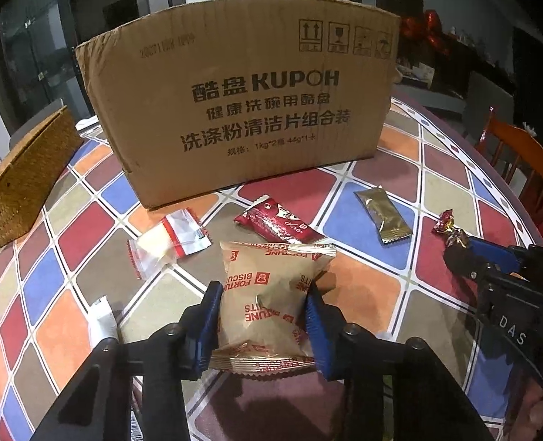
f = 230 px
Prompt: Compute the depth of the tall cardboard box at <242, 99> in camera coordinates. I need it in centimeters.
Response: 13.4 cm from the camera.

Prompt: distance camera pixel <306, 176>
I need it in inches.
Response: About 7.8 in from the camera.

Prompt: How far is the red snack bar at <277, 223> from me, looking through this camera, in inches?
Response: 5.6 in or so.

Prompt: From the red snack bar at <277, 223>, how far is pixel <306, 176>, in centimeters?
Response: Looks like 7.5 cm.

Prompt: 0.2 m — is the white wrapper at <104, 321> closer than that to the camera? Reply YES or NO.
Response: YES

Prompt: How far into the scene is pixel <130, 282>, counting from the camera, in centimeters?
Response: Close to 13.7 cm.

